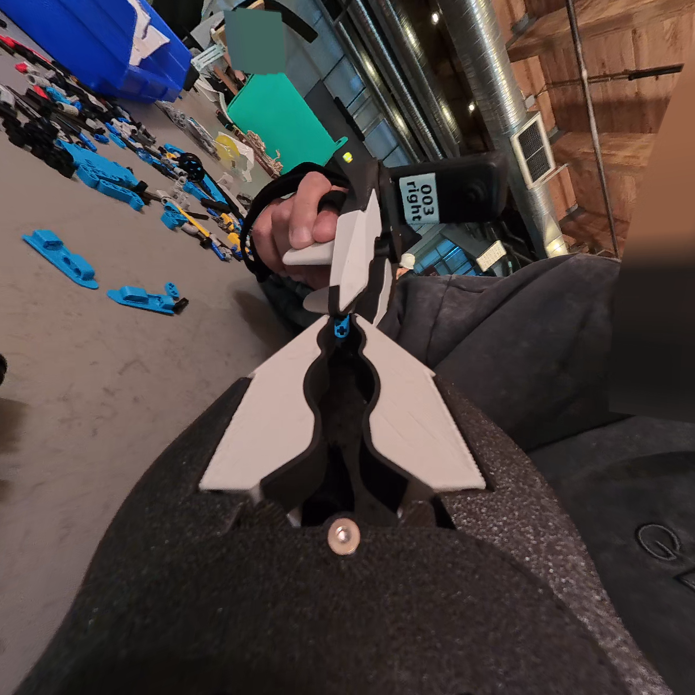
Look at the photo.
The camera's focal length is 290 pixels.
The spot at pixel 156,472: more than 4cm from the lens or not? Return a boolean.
True
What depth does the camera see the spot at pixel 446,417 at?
Approx. 8.0cm
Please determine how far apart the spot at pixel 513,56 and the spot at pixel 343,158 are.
Approx. 251.9cm
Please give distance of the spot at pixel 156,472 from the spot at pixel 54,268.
Approx. 17.4cm
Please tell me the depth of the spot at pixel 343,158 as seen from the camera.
Approx. 482.5cm
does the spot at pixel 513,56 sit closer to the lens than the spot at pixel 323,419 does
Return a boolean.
False
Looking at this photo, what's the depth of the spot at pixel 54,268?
Approx. 16.5cm
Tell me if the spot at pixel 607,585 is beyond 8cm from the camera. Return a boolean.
True
